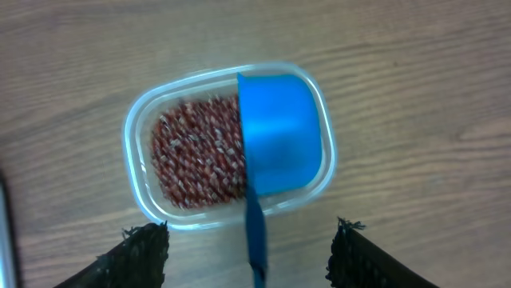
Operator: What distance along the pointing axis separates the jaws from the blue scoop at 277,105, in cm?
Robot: approximately 8.4 centimeters
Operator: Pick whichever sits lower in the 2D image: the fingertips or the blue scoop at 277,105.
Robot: the fingertips
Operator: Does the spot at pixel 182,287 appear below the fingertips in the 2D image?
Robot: yes
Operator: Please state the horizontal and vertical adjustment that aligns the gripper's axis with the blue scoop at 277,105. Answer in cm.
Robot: 1.4 centimeters right, then 2.5 centimeters up
